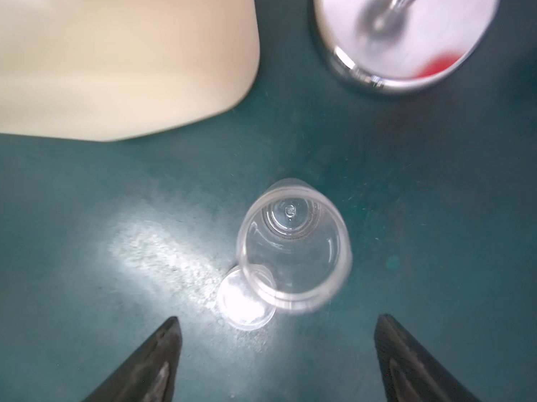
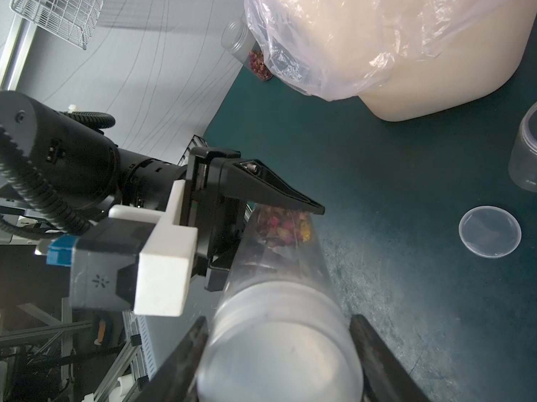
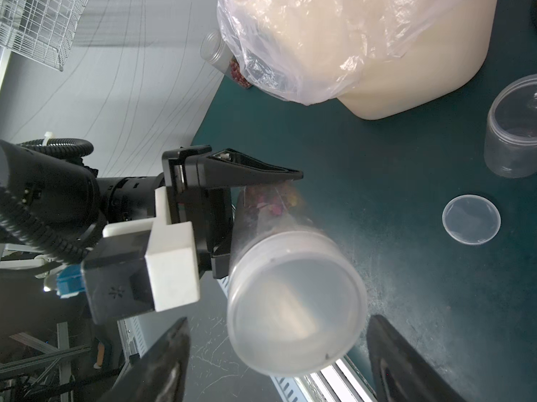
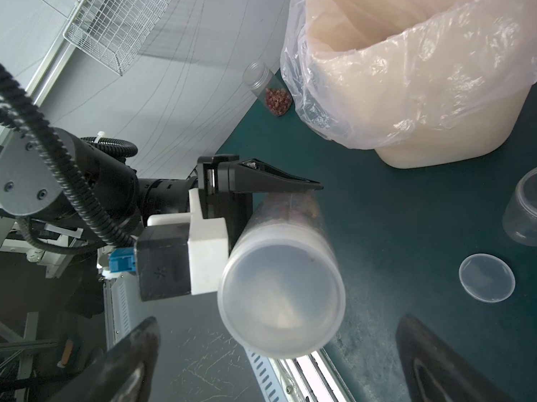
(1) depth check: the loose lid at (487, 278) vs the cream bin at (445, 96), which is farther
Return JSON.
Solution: {"result": "loose lid"}
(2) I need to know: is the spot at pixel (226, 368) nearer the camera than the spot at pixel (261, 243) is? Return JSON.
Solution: {"result": false}
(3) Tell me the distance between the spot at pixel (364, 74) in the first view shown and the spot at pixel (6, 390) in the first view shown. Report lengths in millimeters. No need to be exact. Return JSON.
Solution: {"result_mm": 449}
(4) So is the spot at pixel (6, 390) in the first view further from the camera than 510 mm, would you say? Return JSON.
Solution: {"result": false}
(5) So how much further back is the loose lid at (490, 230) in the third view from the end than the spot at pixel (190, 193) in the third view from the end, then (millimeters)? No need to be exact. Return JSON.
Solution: {"result_mm": 92}
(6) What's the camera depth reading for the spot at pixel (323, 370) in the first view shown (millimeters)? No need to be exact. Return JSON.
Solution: {"result_mm": 238}
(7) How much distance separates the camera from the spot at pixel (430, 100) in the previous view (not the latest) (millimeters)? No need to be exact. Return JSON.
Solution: {"result_mm": 328}
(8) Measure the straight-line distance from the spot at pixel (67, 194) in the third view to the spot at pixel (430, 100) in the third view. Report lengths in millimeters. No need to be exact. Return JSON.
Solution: {"result_mm": 419}
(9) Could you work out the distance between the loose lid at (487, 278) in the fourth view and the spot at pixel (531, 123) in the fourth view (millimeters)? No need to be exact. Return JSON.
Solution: {"result_mm": 217}
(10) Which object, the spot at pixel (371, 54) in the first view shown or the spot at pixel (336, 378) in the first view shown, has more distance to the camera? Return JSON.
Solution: {"result": "spot at pixel (336, 378) in the first view shown"}
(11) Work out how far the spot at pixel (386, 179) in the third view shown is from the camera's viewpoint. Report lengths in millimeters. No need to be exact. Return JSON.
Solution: {"result_mm": 356}
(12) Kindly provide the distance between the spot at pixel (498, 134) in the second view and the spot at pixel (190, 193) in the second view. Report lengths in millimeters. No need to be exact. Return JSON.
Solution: {"result_mm": 366}
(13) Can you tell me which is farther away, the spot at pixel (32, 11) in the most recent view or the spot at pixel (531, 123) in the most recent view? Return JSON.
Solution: {"result": "spot at pixel (32, 11) in the most recent view"}
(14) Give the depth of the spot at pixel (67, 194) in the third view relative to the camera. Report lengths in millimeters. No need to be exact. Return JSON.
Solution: {"result_mm": 171}
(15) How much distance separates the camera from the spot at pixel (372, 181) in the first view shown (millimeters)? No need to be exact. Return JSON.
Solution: {"result_mm": 217}
